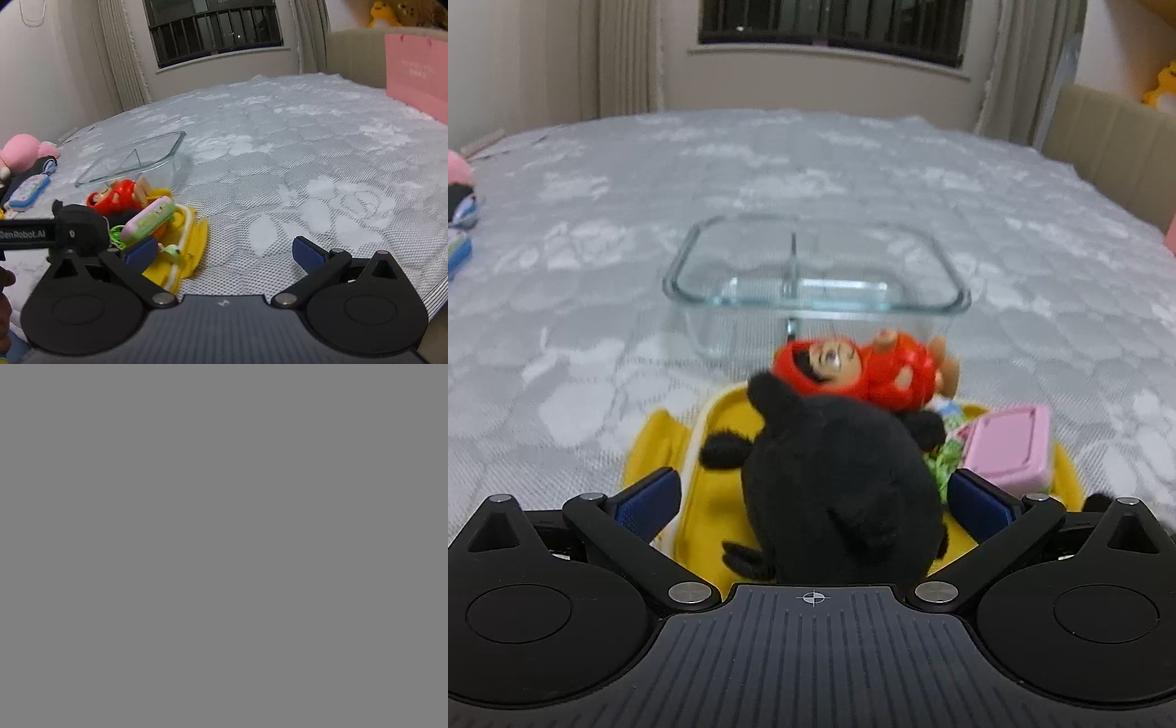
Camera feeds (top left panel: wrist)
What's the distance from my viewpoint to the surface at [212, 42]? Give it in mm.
1839 millimeters or so.
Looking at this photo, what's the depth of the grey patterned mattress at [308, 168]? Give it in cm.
It's about 27.8 centimeters away.
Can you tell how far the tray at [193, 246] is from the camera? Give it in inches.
The camera is 7.4 inches from the tray at [193, 246].
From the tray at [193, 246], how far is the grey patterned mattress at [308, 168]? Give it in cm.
19.2 centimeters
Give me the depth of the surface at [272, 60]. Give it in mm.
I'd estimate 1855 millimeters.
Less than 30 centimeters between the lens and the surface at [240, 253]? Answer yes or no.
Yes
